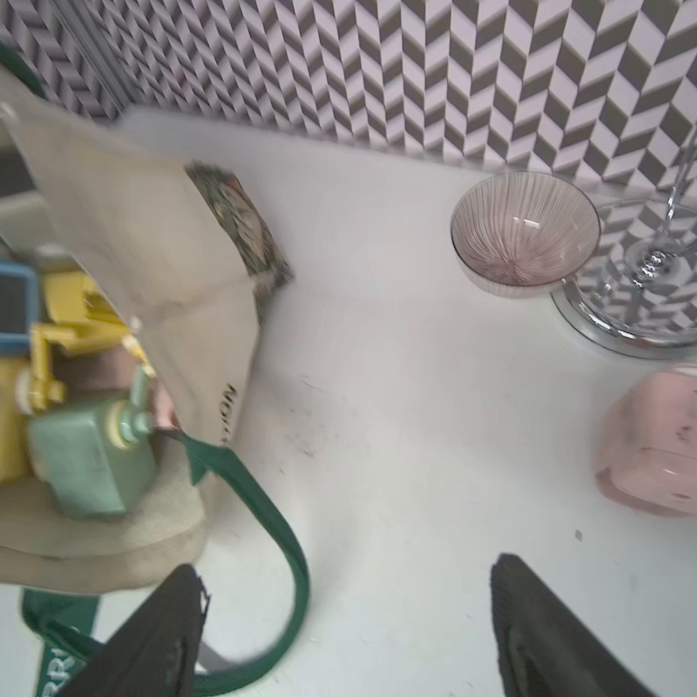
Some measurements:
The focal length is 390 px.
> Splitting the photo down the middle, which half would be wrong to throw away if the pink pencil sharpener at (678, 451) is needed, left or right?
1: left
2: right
2
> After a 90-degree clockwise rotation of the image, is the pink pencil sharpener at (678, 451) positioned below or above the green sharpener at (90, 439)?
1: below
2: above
1
